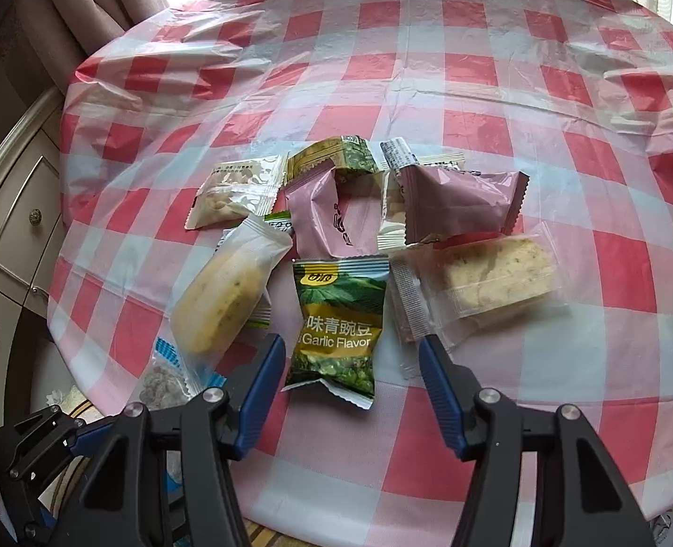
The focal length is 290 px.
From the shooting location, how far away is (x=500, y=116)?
0.194 m

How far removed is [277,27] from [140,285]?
1.326 ft

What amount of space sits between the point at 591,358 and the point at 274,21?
1.769 ft

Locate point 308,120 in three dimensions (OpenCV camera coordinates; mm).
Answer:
(-28, -141, 240)

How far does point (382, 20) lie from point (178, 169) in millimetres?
311

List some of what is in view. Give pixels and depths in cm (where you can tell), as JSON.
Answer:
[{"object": "cabinet", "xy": [24, 208]}, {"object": "blue packet", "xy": [165, 387]}, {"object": "pale biscuit packet", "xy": [494, 274], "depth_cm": 12.8}, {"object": "olive packet", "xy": [334, 158], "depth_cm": 18.1}, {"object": "nut packet", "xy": [236, 194], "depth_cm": 19.6}, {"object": "clear-wrapped yellow cake", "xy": [221, 297]}]

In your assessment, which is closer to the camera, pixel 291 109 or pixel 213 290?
pixel 213 290

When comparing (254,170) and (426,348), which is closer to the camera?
(426,348)

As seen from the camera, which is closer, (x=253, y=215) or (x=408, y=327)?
(x=408, y=327)

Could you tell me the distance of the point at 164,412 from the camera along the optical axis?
7.1 cm

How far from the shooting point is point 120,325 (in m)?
0.190

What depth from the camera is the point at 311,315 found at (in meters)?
0.134

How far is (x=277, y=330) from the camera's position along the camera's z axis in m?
0.157

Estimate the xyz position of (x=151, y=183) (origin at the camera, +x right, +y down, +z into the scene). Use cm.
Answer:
(-20.8, -9.8, 26.4)

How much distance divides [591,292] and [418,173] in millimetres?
127

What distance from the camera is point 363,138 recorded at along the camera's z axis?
8.32 inches

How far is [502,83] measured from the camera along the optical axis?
20.8 centimetres

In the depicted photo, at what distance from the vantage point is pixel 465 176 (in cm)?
12.5
